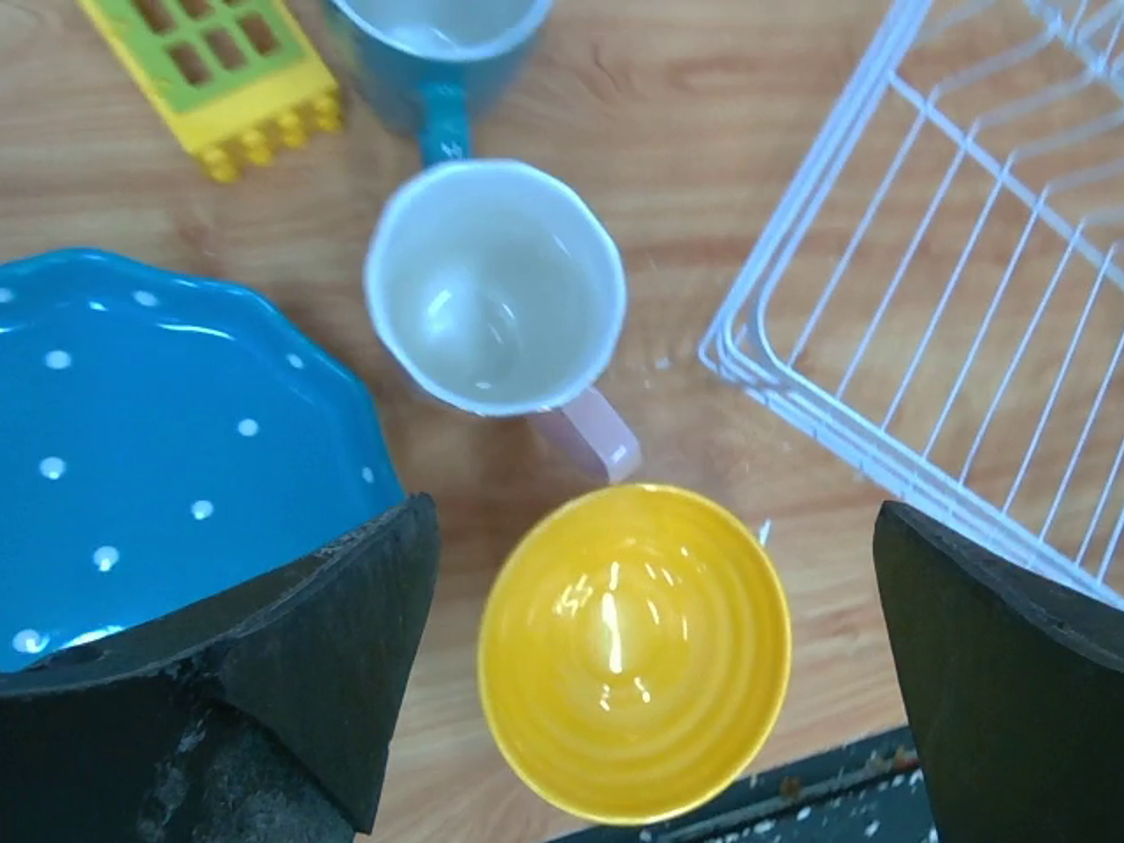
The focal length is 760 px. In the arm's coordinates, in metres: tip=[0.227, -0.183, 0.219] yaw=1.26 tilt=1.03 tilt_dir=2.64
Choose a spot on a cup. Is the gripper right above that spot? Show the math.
Cup: pixel (497, 294)
Going straight down, the gripper lands at: (514, 510)
Error right in the image ≈ -0.013 m
Error up in the image ≈ 0.097 m
Image right, in the arm's axes = (cos(yaw), sin(yaw)) = (cos(1.26), sin(1.26)) = (0.306, 0.952)
Image up, in the arm's axes = (-sin(yaw), cos(yaw)) = (-0.952, 0.306)
Move = error right × image right + error up × image up = -0.013 × (0.306, 0.952) + 0.097 × (-0.952, 0.306) = (-0.096, 0.017) m
New position = tip + move = (0.227, -0.183) + (-0.096, 0.017) = (0.131, -0.166) m
Distance to move = √((-0.096)² + 0.017²) = 0.097 m
Lined up (within 0.02 m)? 0.097 ≥ 0.02, so no
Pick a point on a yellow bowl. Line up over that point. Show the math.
Yellow bowl: pixel (636, 610)
Going straight down, the gripper lands at: (514, 510)
Error right in the image ≈ 0.044 m
Error up in the image ≈ -0.038 m
Image right, in the arm's axes = (cos(yaw), sin(yaw)) = (cos(1.26), sin(1.26)) = (0.306, 0.952)
Image up, in the arm's axes = (-sin(yaw), cos(yaw)) = (-0.952, 0.306)
Move = error right × image right + error up × image up = 0.044 × (0.306, 0.952) + (-0.038) × (-0.952, 0.306) = (0.050, 0.030) m
New position = tip + move = (0.227, -0.183) + (0.050, 0.030) = (0.277, -0.153) m
Distance to move = √(0.050² + 0.030²) = 0.058 m
Lined up to begin with (within 0.02 m)? 0.058 ≥ 0.02, so no
